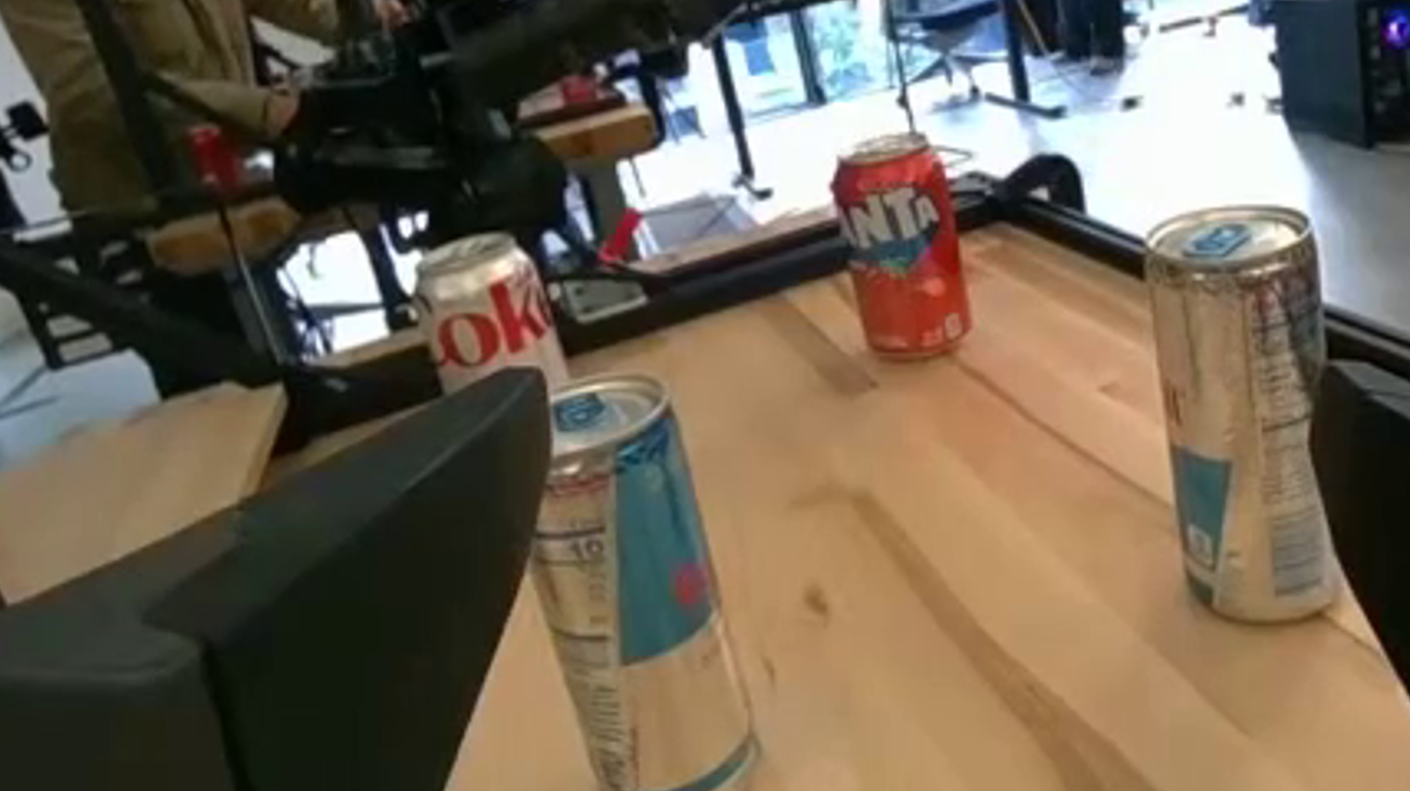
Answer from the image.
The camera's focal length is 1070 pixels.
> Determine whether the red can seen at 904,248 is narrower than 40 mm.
No
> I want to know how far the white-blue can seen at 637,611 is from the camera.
299 mm
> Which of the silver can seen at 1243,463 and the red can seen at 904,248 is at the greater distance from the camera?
The red can
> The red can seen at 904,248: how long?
131 mm
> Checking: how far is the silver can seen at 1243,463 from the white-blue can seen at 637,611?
193 mm
